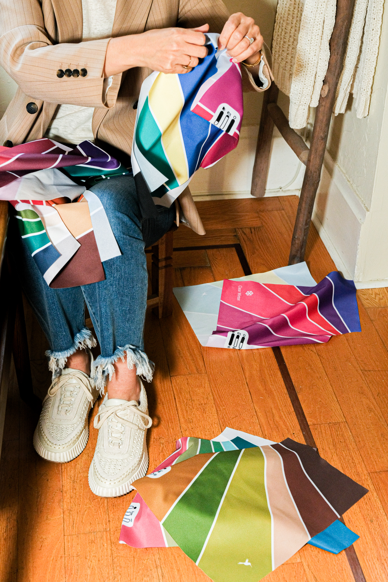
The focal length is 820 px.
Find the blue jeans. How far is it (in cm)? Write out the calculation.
Position in the image: (102, 295)
Opposite edges: (56, 375), (131, 176)
Size in the image = sqrt((131 - 56)^2 + (375 - 176)^2) = 213 px
True size: about 39.2 cm
Depth = focal length * true size / size in the image = 820 * 39.2 / 213 = 150.9 cm
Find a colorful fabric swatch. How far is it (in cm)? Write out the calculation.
Position in the image: (271, 309)
Opposite edges: (184, 311), (356, 306)
Size in the image = sqrt((356 - 184)^2 + (311 - 306)^2) = 172 px
True size: about 40.0 cm
Depth = focal length * true size / size in the image = 820 * 40.0 / 172 = 190.7 cm
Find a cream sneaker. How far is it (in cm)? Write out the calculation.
Position in the image: (119, 445)
Opposite edges: (109, 496), (139, 379)
Size in the image = sqrt((139 - 109)^2 + (496 - 379)^2) = 121 px
True size: about 22.8 cm
Depth = focal length * true size / size in the image = 820 * 22.8 / 121 = 154.5 cm
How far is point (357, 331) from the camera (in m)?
1.858
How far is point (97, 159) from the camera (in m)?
1.517
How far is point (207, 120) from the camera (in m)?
1.478
